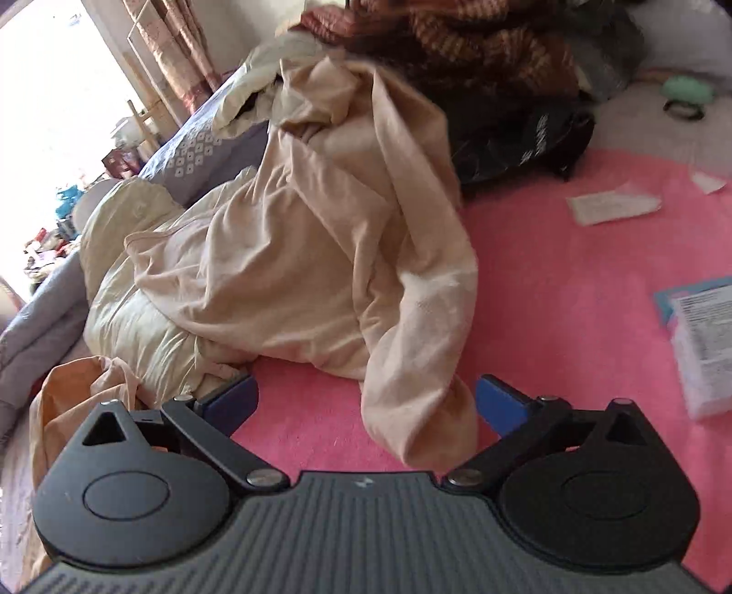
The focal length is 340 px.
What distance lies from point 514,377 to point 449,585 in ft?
0.501

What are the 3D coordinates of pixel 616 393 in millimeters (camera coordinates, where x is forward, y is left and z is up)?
(134, -125, -48)

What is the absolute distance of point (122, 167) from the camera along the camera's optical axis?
63.54 inches

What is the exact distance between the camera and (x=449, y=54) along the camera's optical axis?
0.301m

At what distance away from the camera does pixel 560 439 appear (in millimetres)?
78

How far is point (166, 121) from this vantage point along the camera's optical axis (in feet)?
5.121

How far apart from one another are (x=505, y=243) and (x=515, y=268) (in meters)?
0.030

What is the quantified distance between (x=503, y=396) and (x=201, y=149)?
770 mm

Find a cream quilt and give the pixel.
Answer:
(137, 320)

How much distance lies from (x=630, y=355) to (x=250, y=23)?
7.626 ft

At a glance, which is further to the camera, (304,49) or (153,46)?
(153,46)

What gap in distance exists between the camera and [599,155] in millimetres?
272

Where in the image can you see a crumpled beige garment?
(320, 238)

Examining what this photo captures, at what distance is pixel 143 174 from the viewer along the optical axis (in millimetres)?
634

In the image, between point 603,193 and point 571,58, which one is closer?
point 603,193

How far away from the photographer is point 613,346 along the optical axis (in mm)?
151

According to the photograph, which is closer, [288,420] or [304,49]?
[288,420]

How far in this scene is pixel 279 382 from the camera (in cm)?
24.5

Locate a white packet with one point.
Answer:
[705, 347]

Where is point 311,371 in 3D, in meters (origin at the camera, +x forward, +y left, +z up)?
(0.241, 0.041, -0.053)

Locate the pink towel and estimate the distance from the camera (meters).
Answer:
[572, 283], 0.193 meters
